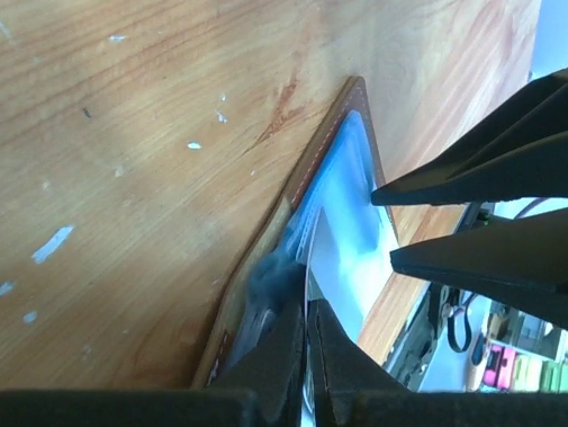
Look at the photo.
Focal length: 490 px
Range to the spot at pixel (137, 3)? 91 millimeters
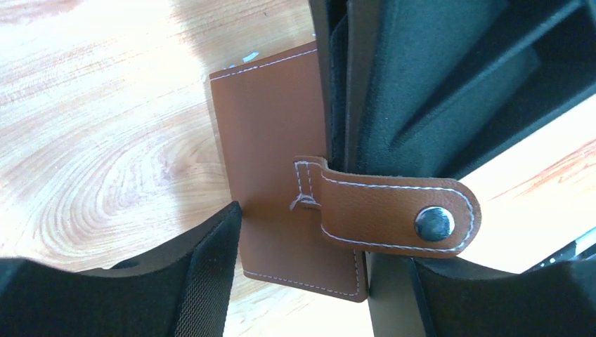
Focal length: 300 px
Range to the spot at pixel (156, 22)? 145 millimeters
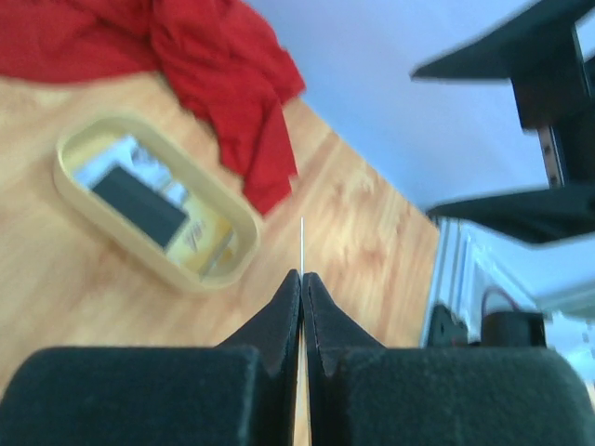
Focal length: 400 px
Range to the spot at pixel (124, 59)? 452 millimeters
